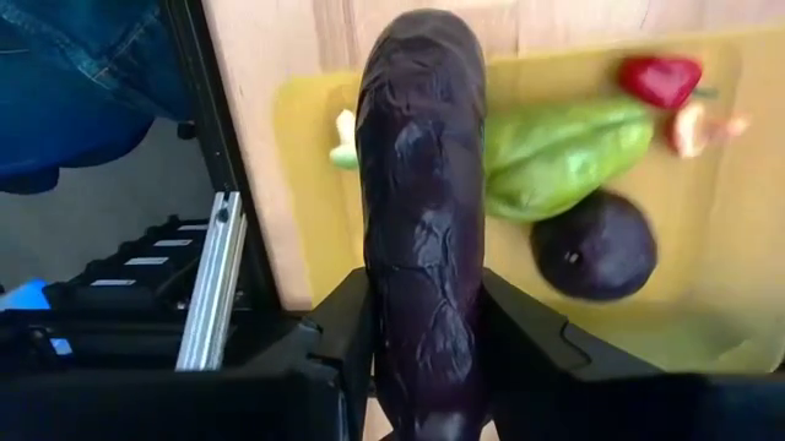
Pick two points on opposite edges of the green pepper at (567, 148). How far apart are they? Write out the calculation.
Real size ≈ 5.4 cm
Edges: (563, 105), (574, 204)
Size in the image = sqrt((574 - 563)^2 + (204 - 105)^2) = 100 px
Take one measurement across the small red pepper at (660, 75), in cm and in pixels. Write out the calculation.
Real size ≈ 2.7 cm
Edges: (660, 56), (660, 108)
Size in the image = 108 - 56 = 52 px
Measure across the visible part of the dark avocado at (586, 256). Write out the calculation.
Real size ≈ 6.8 cm
Edges: (546, 279), (647, 224)
Size in the image = sqrt((647 - 546)^2 + (279 - 224)^2) = 115 px
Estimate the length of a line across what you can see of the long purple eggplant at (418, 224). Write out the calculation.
Real size ≈ 2.7 cm
Edges: (365, 225), (484, 224)
Size in the image = sqrt((484 - 365)^2 + (225 - 224)^2) = 119 px
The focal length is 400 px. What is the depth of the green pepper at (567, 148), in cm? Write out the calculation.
Distance = focal length * real size / size in the image = 400 * 5.4 / 100 = 21.6 cm
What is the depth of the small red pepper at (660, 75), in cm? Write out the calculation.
Distance = focal length * real size / size in the image = 400 * 2.7 / 52 = 20.8 cm
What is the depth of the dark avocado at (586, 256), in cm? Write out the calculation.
Distance = focal length * real size / size in the image = 400 * 6.8 / 115 = 23.7 cm
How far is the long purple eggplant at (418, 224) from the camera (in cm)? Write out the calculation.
Distance = focal length * real size / size in the image = 400 * 2.7 / 119 = 9.1 cm
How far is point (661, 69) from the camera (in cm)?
20.8
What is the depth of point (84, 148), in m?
0.492
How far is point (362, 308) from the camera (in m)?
0.080
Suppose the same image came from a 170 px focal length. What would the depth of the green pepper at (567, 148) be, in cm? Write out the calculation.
Distance = focal length * real size / size in the image = 170 * 5.4 / 100 = 9.2 cm
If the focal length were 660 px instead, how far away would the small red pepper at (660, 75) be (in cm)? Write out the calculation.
Distance = focal length * real size / size in the image = 660 * 2.7 / 52 = 34.3 cm
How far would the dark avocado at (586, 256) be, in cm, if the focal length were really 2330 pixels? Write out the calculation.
Distance = focal length * real size / size in the image = 2330 * 6.8 / 115 = 137.8 cm
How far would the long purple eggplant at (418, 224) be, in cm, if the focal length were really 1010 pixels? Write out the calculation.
Distance = focal length * real size / size in the image = 1010 * 2.7 / 119 = 22.9 cm
